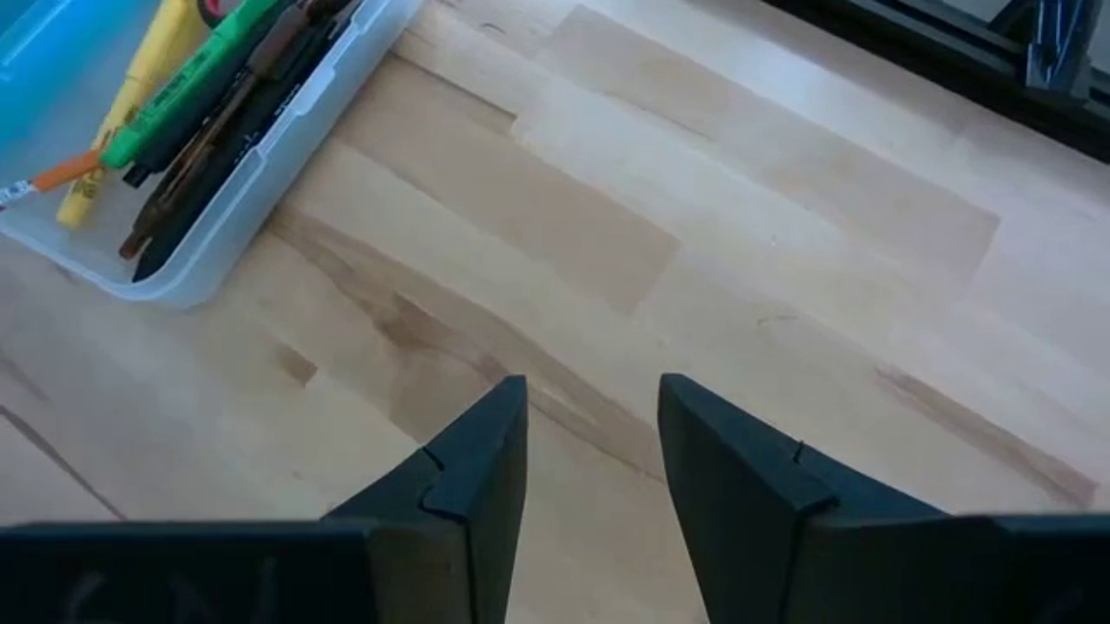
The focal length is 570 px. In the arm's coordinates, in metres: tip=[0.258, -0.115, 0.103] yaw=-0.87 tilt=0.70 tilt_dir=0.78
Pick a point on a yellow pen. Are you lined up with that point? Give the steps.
Yellow pen: at (176, 33)
Where the gripper would land if it went straight down: (603, 459)
Error right in the picture: about -0.204 m
Error up in the picture: about 0.202 m
Picture right, in the arm's axes = (cos(yaw), sin(yaw)) = (cos(-0.87), sin(-0.87)) = (0.645, -0.764)
Picture up, in the arm's axes = (-sin(yaw), cos(yaw)) = (0.764, 0.645)
Move = error right * picture right + error up * picture up = -0.204 * (0.645, -0.764) + 0.202 * (0.764, 0.645) = (0.023, 0.286) m
Target = tip + move = (0.258, -0.115) + (0.023, 0.286) = (0.281, 0.171) m
Distance to move = sqrt(0.023^2 + 0.286^2) = 0.287 m
Lined up (within 0.02 m)? 0.287 >= 0.02, so no
